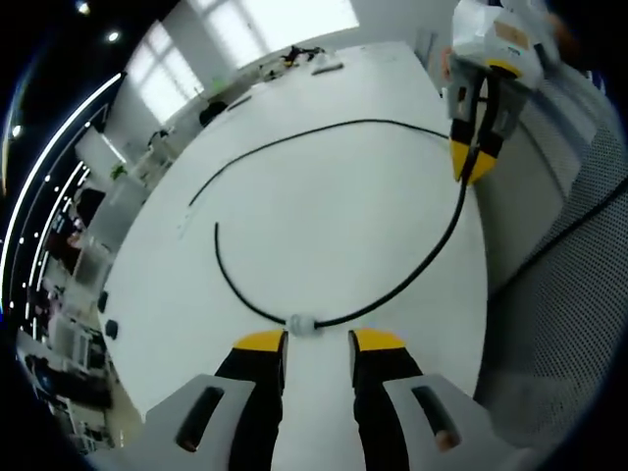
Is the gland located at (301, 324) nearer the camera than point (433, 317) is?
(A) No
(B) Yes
(A)
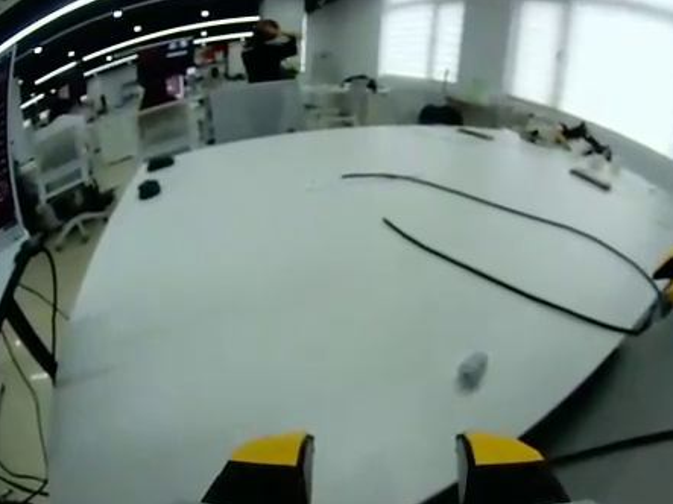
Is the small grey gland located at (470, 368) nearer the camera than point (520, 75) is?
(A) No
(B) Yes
(B)
